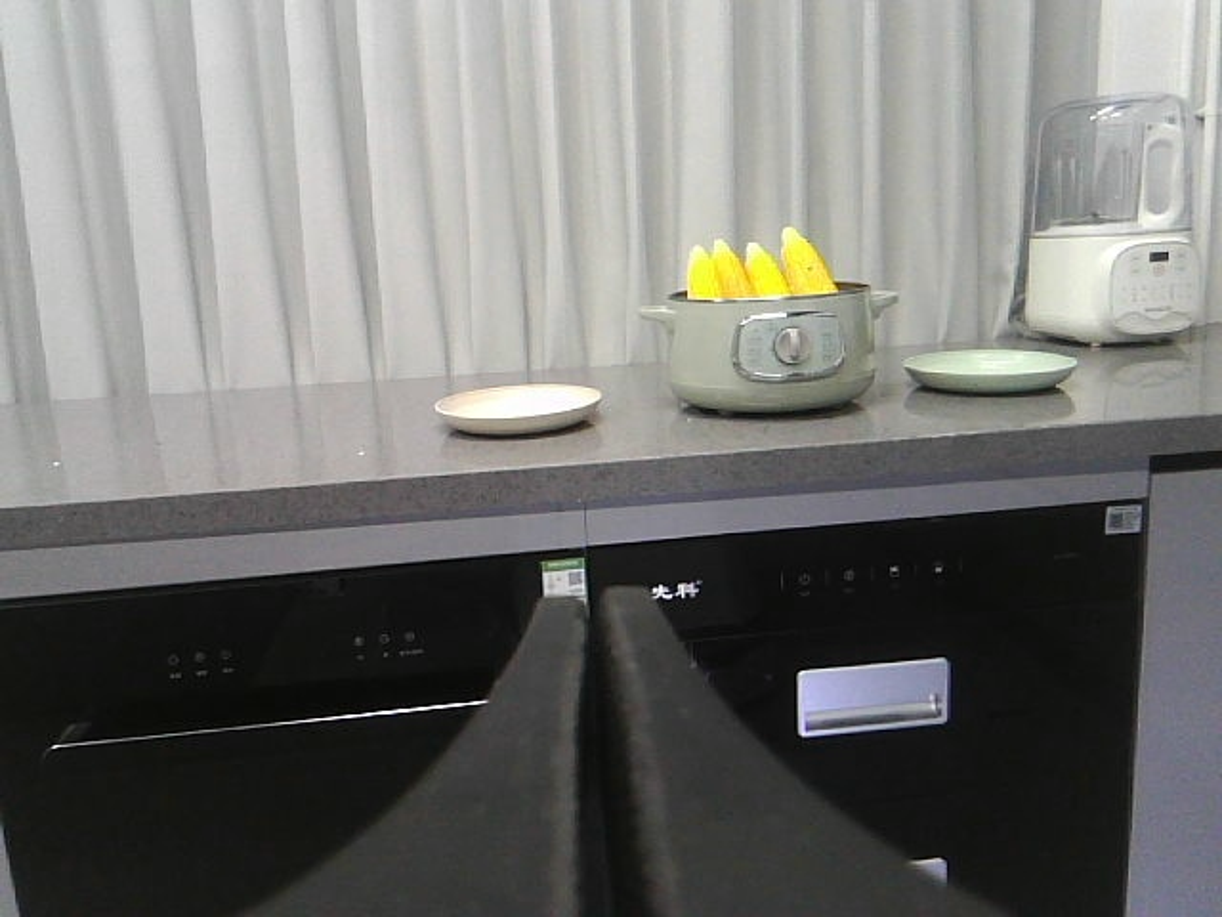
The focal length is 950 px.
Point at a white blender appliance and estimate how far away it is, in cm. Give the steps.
Pixel: (1117, 232)
Edges: (1111, 96), (1111, 342)
Size in pixels = 342 - 96 = 246 px
Real size: about 35.4 cm
Depth = focal length * real size / size in pixels = 950 * 35.4 / 246 = 136.7 cm
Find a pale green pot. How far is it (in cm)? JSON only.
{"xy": [772, 350], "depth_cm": 99.9}
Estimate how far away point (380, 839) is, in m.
0.07
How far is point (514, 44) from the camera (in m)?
1.42
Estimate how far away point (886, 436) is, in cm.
93.5
